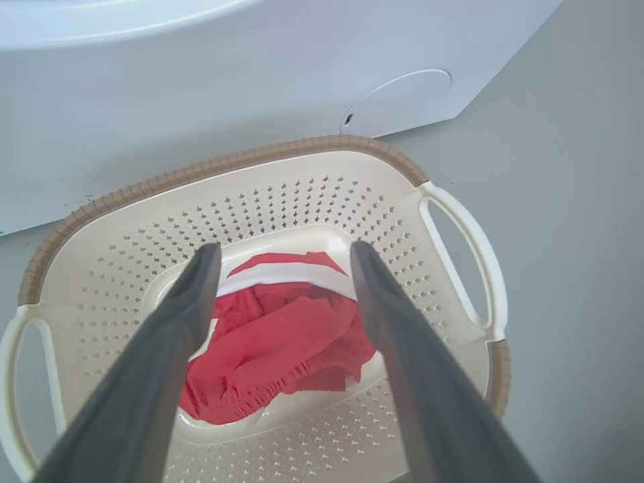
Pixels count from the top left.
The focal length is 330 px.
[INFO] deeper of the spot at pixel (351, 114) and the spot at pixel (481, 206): the spot at pixel (481, 206)
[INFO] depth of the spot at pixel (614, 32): 53.3 cm
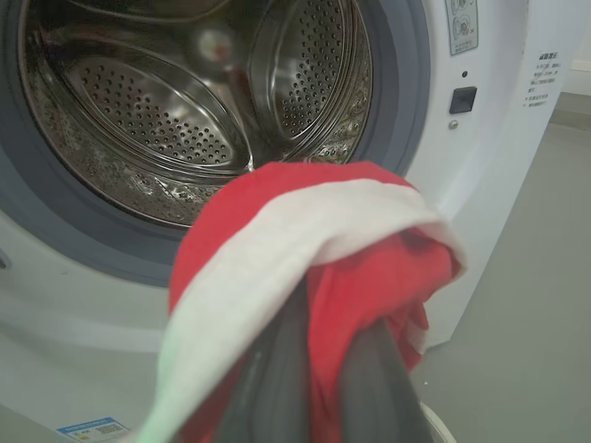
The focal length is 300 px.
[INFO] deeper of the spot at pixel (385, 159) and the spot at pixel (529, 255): the spot at pixel (529, 255)
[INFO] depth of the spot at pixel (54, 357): 32.1 cm
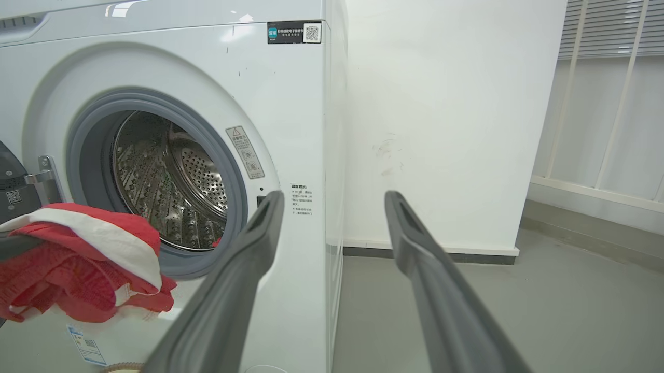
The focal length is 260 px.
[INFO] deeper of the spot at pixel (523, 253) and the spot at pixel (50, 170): the spot at pixel (523, 253)
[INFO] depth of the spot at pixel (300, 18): 30.4 cm
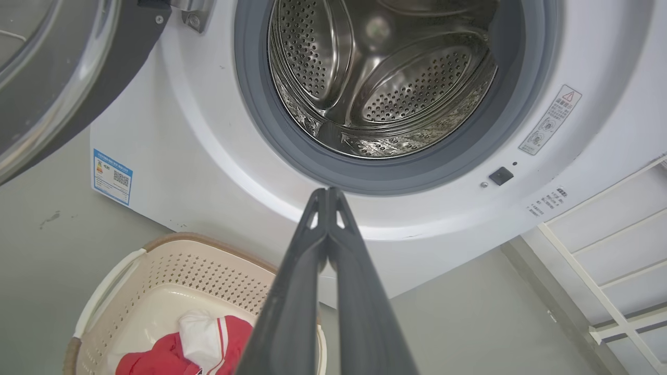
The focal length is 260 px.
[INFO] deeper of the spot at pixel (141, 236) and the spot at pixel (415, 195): the spot at pixel (141, 236)
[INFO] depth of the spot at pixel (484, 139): 31.3 cm
